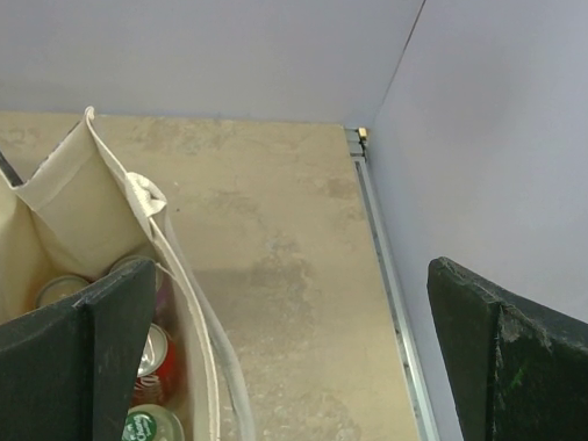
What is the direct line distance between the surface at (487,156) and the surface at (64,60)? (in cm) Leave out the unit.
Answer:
59.3
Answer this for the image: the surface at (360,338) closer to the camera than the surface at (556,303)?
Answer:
No
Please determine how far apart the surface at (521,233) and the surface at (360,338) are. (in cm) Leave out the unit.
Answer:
24.4
